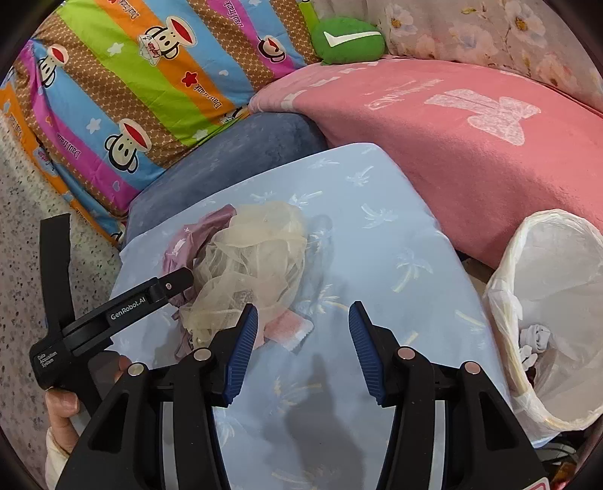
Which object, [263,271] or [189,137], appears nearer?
[263,271]

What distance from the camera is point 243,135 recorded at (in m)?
0.722

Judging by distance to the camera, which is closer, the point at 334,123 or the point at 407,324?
the point at 407,324

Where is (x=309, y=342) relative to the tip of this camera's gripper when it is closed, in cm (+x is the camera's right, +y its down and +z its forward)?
(0.5, 4.6, 7.7)

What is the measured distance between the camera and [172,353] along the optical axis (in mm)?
250

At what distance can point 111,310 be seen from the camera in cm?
10.7

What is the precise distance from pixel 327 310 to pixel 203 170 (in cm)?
60.9

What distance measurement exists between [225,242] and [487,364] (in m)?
0.269

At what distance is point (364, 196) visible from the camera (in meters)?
0.300

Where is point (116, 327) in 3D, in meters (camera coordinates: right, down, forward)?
(-0.118, 0.047, 0.107)

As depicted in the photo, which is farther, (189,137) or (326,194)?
(189,137)

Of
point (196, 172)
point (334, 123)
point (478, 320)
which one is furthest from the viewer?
point (196, 172)

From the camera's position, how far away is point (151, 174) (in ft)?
2.550

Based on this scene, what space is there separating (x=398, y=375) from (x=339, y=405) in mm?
122

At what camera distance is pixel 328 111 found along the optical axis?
20.08 inches

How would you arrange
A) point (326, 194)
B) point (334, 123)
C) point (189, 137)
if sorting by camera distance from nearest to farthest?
point (326, 194), point (334, 123), point (189, 137)

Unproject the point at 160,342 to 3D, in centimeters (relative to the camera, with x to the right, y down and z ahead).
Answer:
(-20.3, 12.5, 26.9)

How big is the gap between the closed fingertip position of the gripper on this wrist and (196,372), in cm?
7.4

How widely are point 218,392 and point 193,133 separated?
1.009 m

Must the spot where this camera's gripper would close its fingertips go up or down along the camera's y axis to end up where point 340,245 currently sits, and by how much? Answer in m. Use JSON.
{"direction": "up", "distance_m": 0.046}

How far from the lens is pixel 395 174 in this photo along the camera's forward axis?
1.017ft

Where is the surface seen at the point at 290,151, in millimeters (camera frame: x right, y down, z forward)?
(-40, -316, 675)

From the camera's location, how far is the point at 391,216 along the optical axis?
0.864 ft

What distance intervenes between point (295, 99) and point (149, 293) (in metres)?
0.719

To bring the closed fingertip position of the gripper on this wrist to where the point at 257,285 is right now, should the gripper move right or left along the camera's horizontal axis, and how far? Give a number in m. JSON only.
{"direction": "left", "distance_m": 0.042}

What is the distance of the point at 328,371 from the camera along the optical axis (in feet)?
0.599

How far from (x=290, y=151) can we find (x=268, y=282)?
0.576 meters
